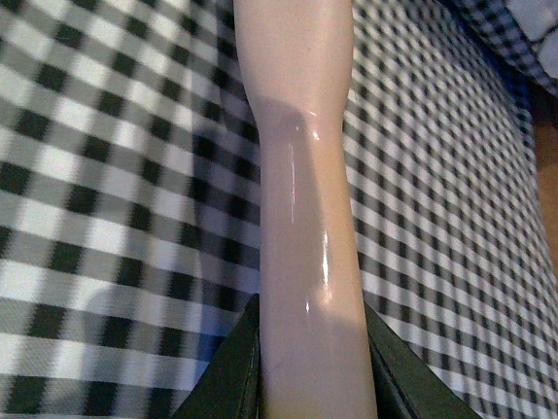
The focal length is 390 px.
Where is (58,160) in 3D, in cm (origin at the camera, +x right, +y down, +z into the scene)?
(-6.9, -1.5, 12.0)

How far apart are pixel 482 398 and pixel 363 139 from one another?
0.572 ft

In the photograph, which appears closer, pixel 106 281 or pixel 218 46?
pixel 106 281

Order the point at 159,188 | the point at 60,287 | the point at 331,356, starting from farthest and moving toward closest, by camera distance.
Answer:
the point at 159,188 > the point at 60,287 > the point at 331,356

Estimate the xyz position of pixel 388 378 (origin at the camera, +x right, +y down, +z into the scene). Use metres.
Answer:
(0.020, 0.032, 0.071)

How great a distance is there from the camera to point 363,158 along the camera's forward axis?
0.745 feet

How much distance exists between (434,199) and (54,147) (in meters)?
0.229

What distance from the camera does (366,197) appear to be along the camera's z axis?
0.218 meters

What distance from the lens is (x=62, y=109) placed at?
0.126m

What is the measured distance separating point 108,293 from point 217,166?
64mm

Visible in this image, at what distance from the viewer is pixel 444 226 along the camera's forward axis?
26.5 centimetres

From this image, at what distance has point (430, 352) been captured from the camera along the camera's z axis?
8.42 inches

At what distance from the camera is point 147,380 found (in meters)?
0.116

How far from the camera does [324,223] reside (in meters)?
0.091

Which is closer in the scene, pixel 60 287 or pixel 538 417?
pixel 60 287

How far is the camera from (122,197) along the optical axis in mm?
129

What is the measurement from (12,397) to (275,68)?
0.368ft

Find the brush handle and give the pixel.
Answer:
[306,208]
